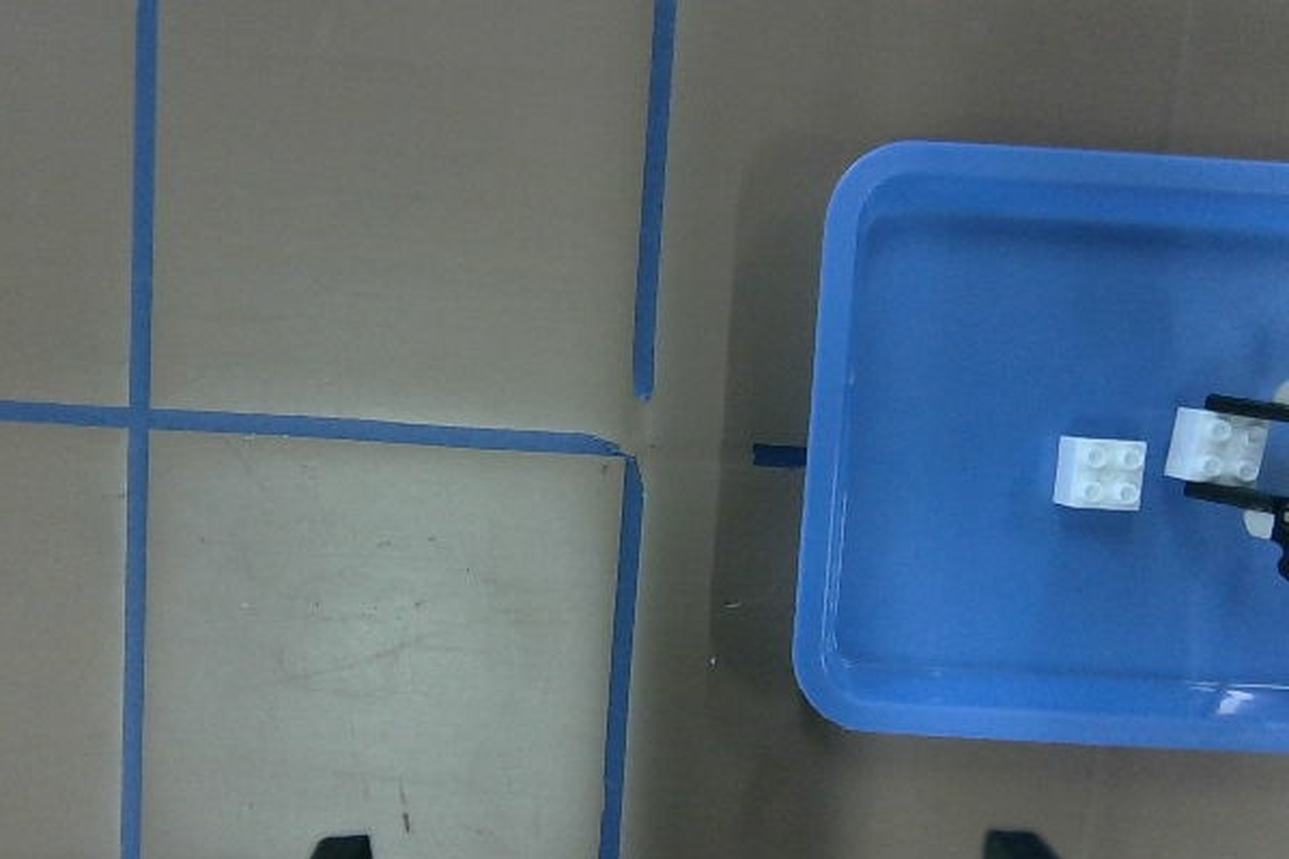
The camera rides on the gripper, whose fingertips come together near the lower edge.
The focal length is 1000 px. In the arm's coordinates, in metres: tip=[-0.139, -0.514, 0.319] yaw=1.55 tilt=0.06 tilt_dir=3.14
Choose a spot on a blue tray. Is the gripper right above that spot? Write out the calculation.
Blue tray: pixel (1018, 298)
Where the gripper would land: (638, 567)
Offset right in the picture ≈ 0.182 m
Offset up in the picture ≈ 0.124 m
Picture right, in the arm's axes = (cos(yaw), sin(yaw)) = (cos(1.55), sin(1.55)) = (0.021, 1.000)
Picture up, in the arm's axes = (-sin(yaw), cos(yaw)) = (-1.000, 0.021)
Move = offset right × picture right + offset up × picture up = 0.182 × (0.021, 1.000) + 0.124 × (-1.000, 0.021) = (-0.120, 0.185) m
New position = tip + move = (-0.139, -0.514) + (-0.120, 0.185) = (-0.259, -0.329) m
Distance to move = √((-0.120)² + 0.185²) = 0.221 m
Lined up (within 0.02 m)? 0.221 ≥ 0.02, so no
